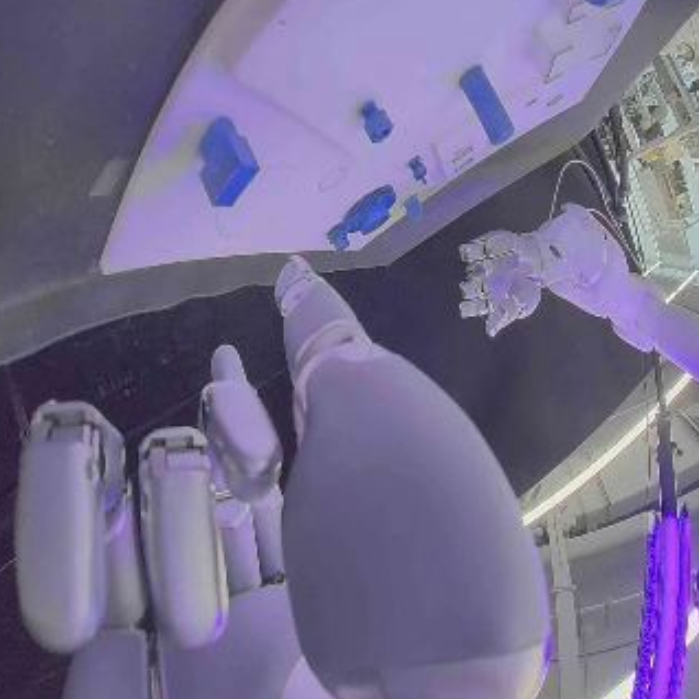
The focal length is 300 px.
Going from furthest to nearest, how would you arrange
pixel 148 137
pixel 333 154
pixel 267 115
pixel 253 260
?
pixel 253 260 > pixel 333 154 > pixel 267 115 > pixel 148 137

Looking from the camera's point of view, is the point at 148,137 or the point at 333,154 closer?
the point at 148,137

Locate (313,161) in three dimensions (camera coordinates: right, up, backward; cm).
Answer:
(-2.1, 9.8, -18.0)

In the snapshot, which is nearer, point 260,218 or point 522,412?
point 260,218

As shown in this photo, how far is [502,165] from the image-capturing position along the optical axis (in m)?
0.45

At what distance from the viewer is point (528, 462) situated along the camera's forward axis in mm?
1185

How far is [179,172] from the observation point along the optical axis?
116mm

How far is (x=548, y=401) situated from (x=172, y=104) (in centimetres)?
142.7

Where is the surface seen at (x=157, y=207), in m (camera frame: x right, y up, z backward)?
(-0.094, 0.061, -0.124)

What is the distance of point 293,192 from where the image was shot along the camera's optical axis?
200mm

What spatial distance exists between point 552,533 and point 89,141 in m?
3.02

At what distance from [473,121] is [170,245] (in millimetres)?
259

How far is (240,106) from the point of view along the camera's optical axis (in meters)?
0.11

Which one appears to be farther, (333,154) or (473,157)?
(473,157)

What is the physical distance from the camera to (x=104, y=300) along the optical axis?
0.15 m

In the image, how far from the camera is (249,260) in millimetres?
267

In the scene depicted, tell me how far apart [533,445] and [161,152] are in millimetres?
1457

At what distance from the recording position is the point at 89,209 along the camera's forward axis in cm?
9.6

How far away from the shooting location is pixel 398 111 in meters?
0.16

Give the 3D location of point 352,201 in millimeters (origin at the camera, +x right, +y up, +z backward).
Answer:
(5, 115, -277)

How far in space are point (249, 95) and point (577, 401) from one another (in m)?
1.53

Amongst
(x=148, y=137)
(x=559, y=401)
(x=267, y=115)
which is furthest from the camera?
(x=559, y=401)

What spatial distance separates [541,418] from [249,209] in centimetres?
136.5
